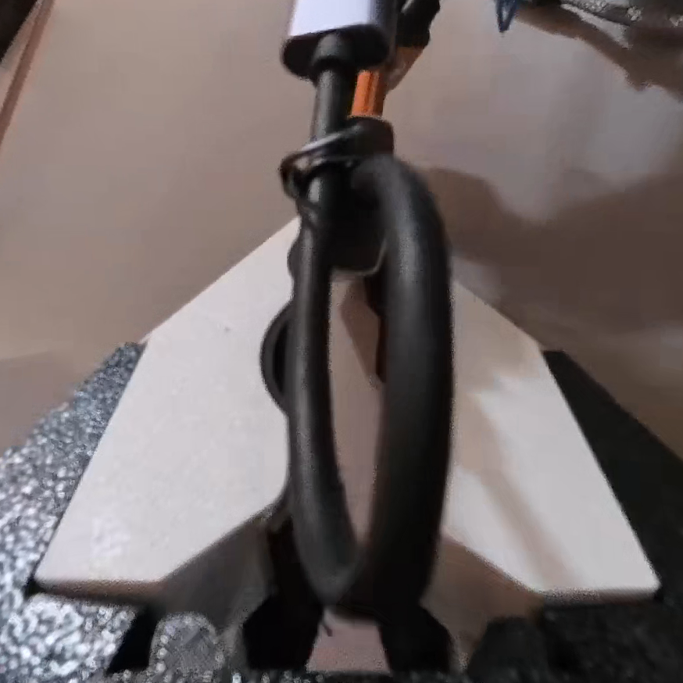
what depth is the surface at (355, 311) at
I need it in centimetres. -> 18.5 centimetres
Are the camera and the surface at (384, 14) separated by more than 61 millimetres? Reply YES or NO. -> YES
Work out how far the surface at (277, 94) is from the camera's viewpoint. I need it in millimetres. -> 230 millimetres
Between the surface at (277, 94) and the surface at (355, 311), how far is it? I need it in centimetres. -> 10.0 centimetres
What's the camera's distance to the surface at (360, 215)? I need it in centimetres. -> 9.2 centimetres
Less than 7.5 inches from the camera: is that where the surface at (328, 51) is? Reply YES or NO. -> YES
